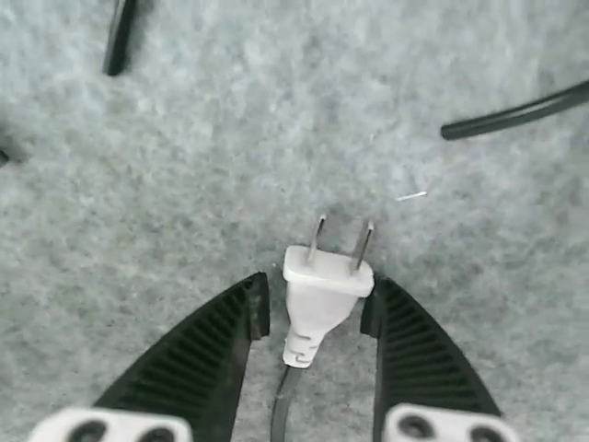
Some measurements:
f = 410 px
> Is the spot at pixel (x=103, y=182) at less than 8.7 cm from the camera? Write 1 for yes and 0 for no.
0
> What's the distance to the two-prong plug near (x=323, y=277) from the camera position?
Estimated at 11.9 cm.
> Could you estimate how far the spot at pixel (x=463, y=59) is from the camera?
10.0 cm from the camera.
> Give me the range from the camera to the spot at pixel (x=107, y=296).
I'd estimate 13.3 cm.
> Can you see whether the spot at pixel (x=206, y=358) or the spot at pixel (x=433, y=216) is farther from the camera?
That's the spot at pixel (x=433, y=216).
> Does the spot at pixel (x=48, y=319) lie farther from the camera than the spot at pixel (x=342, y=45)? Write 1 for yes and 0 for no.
1
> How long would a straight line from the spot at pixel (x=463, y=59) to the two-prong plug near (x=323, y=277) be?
Approximately 6.7 cm.
